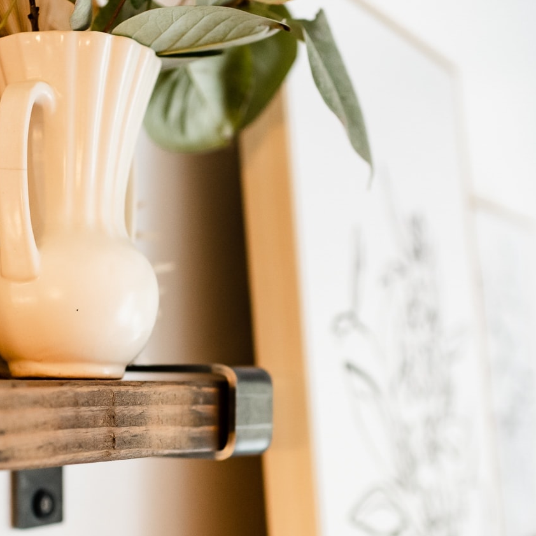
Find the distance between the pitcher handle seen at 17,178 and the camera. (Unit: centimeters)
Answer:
Approx. 65.9 centimeters
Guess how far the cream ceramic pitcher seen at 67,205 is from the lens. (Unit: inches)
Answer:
Approx. 27.3 inches
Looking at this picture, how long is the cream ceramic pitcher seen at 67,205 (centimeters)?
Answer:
Approx. 19.6 centimeters
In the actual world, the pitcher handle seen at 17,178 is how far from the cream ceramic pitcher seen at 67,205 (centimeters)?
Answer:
Approx. 4.2 centimeters
